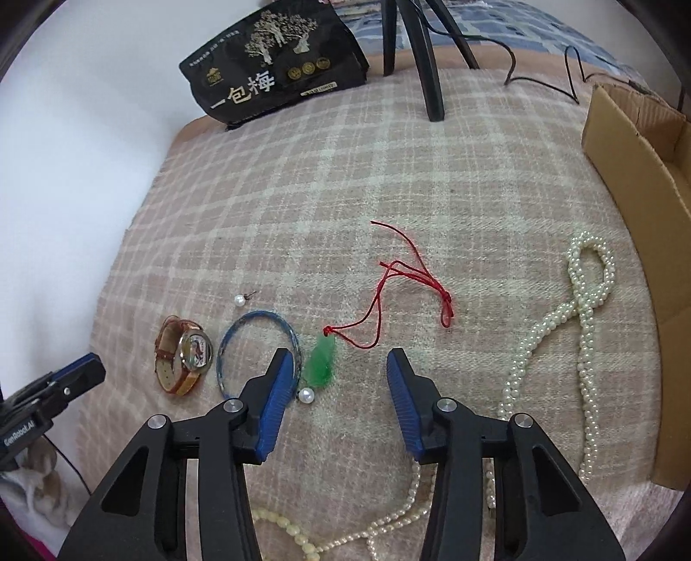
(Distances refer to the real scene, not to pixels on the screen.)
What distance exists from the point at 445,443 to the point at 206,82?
1.455ft

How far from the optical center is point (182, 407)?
0.186 m

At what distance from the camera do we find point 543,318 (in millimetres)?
116

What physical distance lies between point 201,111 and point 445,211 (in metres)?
0.612

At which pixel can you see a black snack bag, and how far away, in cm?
(276, 64), 23.7 cm

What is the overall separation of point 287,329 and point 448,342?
101 millimetres

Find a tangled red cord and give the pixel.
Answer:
[445,296]

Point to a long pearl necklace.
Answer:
[582, 311]

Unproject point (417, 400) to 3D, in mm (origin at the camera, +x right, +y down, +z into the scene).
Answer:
(25, 37, 79)

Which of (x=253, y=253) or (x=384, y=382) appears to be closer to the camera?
(x=384, y=382)

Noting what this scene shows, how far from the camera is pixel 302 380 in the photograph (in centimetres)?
15.8

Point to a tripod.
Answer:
[427, 60]

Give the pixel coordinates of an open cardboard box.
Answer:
[638,181]

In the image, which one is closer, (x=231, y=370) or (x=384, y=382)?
(x=384, y=382)

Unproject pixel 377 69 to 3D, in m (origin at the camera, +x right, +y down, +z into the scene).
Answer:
(0.050, -0.288, 0.263)

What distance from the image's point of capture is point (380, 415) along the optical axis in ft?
0.438

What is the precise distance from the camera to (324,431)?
141 millimetres

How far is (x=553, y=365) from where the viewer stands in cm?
10.5

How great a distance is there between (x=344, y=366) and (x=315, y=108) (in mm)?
286

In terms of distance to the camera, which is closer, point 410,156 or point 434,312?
point 434,312

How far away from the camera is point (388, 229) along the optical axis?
172mm

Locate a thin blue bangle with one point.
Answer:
(255, 353)

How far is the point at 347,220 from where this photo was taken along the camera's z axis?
187 millimetres
